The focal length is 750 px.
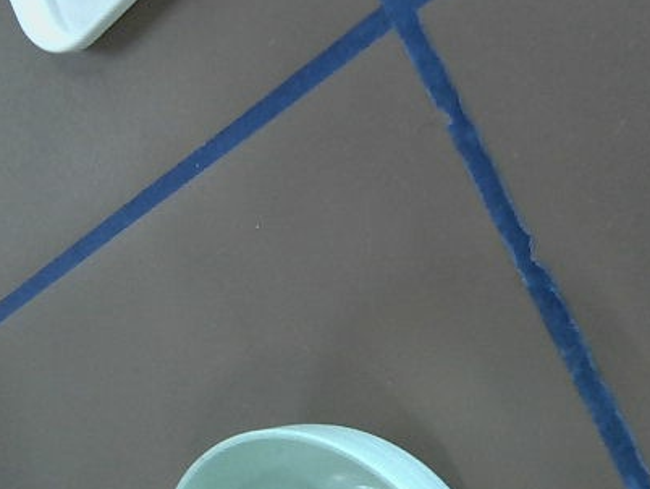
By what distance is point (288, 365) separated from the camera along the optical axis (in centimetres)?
31.9

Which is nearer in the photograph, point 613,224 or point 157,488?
point 613,224

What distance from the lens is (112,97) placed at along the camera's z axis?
35.8 centimetres

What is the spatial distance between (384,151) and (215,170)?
8.3 cm

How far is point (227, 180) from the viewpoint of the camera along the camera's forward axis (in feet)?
1.07

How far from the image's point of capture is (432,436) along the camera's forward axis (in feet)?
0.94

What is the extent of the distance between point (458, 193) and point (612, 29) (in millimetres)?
74

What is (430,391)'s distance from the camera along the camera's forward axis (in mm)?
285

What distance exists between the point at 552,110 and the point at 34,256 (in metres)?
0.28

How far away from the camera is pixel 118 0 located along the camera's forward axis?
335 mm

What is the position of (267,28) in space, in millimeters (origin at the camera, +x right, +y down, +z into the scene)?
(-24, -89, 308)

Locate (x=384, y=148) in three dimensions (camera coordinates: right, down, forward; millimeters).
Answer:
(23, -37, 286)

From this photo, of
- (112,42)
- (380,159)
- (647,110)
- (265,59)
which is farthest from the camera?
(112,42)

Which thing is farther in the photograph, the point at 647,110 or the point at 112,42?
the point at 112,42

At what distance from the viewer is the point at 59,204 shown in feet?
1.26

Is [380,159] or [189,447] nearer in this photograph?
[380,159]

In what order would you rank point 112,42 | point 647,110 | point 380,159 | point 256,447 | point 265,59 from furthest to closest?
point 112,42 → point 265,59 → point 380,159 → point 256,447 → point 647,110

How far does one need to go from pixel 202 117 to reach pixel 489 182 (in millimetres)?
134

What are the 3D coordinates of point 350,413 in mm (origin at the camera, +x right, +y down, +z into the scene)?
(10, 69, 305)

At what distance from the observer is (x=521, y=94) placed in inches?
10.09

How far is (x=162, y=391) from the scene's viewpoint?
359 mm

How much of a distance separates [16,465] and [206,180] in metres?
0.21

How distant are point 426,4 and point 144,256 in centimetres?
17.6
